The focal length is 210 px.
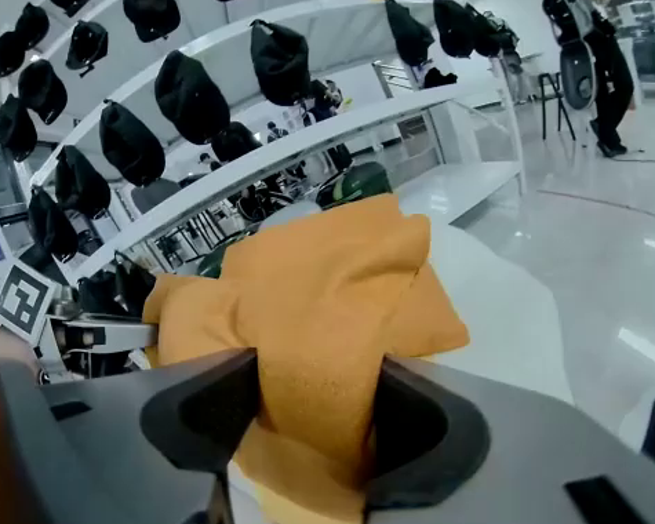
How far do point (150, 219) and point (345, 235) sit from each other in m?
0.54

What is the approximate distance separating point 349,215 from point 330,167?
3249 mm

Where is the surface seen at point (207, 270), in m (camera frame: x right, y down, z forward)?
(-0.470, 0.039, 0.748)

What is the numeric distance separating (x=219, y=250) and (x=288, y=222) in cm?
40.1

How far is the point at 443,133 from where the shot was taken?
1203 mm

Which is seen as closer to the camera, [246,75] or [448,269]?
[448,269]

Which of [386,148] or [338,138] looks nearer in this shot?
[338,138]

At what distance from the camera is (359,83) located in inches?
109.67

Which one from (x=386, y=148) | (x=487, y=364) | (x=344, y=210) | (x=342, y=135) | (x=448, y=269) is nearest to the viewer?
(x=487, y=364)

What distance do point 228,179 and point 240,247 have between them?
0.19 metres

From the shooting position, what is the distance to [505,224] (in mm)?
807

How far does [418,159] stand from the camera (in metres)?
1.31

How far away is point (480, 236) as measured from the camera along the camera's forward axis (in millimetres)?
831

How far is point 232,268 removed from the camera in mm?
497

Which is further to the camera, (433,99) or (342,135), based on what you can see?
(342,135)

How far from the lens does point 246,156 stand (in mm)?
494

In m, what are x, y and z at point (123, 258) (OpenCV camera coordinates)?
(-0.591, -0.002, 0.454)

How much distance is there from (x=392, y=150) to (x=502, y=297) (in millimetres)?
3269

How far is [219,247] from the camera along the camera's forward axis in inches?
30.63

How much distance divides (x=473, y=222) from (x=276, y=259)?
0.98 m

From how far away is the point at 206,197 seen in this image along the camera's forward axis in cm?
50.4

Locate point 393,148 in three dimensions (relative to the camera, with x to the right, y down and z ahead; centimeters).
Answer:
(108.8, -181.7, 304.9)

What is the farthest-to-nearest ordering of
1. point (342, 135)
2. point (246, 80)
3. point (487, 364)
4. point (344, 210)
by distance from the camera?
point (342, 135)
point (246, 80)
point (344, 210)
point (487, 364)
